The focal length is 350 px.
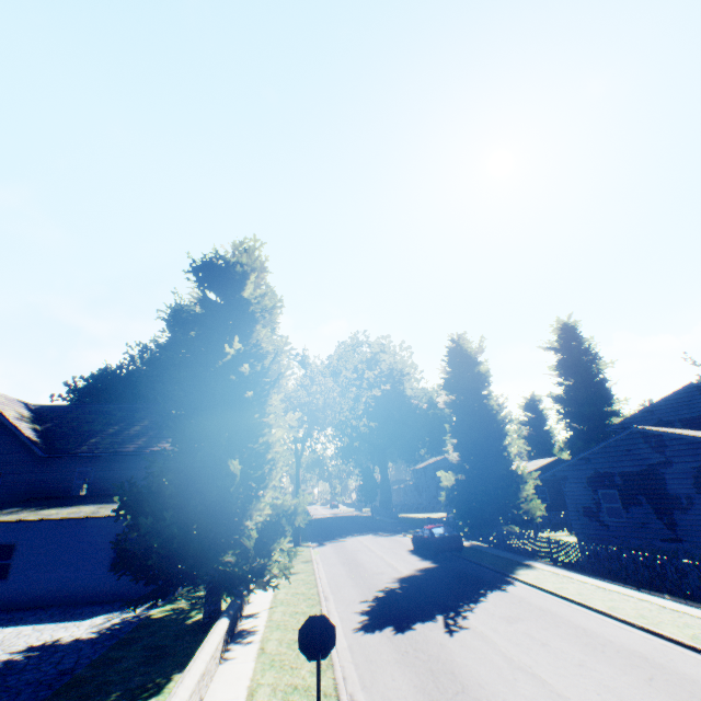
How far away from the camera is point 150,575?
1174 cm

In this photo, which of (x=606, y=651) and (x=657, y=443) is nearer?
(x=606, y=651)

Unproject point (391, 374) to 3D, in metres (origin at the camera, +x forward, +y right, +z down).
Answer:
(56.66, 6.64, 3.81)

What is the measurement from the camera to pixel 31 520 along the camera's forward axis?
16203 mm

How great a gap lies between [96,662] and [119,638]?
180 cm

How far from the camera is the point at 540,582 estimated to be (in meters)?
15.0

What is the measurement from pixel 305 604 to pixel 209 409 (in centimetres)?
832

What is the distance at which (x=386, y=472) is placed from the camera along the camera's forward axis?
205ft

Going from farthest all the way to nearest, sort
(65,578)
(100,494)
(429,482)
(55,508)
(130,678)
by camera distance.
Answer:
(429,482), (100,494), (55,508), (65,578), (130,678)

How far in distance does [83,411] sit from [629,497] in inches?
1436

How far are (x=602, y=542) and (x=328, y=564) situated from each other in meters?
15.9

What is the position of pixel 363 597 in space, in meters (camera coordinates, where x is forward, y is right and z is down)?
(14.32, 0.51, 10.09)

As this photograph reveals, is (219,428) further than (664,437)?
No

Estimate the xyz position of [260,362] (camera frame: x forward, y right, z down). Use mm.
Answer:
(16094, -4149, 528)

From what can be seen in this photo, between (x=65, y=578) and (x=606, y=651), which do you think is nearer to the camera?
(x=606, y=651)

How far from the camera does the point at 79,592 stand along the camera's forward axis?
15539 millimetres

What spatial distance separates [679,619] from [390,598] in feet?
29.9

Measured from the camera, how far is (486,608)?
1237 centimetres

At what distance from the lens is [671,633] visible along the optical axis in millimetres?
9477

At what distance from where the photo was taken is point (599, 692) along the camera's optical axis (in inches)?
282

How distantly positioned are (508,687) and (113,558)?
17.1 meters

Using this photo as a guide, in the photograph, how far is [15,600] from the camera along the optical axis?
15.1 m

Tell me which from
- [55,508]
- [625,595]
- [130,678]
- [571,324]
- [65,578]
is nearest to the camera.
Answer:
[130,678]
